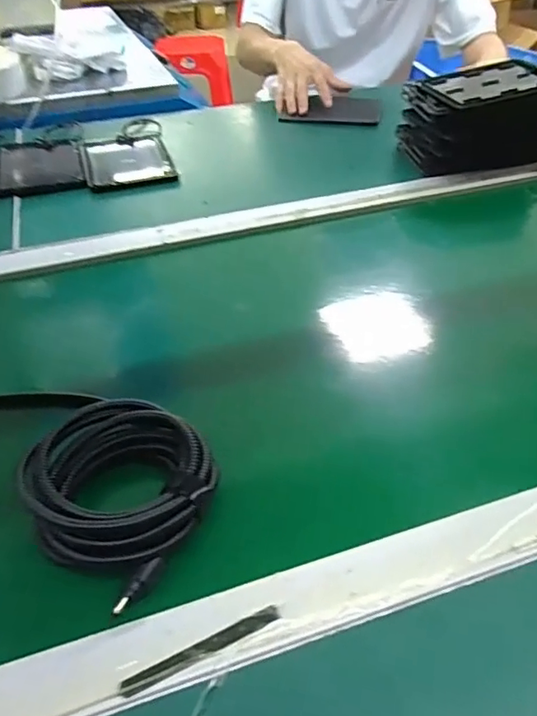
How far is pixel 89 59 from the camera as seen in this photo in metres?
0.950

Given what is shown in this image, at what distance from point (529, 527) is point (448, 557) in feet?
0.190

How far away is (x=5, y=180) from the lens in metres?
0.683

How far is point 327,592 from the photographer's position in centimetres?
31.7

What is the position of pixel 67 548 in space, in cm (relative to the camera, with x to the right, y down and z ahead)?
(-12.0, 11.4, 32.9)

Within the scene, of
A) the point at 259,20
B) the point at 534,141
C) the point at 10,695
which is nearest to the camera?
the point at 10,695

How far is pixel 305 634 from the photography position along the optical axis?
0.303 m

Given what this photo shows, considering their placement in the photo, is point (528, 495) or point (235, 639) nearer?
point (235, 639)

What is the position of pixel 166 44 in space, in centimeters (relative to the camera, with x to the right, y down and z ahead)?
(-36.7, -113.0, 197.3)

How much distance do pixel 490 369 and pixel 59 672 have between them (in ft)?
2.842

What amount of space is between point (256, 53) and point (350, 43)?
0.801 feet

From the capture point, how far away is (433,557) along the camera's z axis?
1.090ft

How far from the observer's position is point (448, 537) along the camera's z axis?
0.341m

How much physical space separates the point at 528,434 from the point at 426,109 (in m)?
0.604

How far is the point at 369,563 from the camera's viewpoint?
0.329 metres

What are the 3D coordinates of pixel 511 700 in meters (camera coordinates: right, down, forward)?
(0.137, 0.193, 0.308)

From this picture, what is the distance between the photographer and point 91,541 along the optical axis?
0.334 metres

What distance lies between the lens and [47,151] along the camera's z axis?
75.5 cm

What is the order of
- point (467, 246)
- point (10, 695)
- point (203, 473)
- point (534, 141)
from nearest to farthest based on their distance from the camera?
point (10, 695) → point (203, 473) → point (534, 141) → point (467, 246)

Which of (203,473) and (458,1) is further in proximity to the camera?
(458,1)

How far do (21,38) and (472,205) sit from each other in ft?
2.532

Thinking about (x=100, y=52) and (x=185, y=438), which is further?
(x=100, y=52)

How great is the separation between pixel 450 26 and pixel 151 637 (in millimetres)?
1164
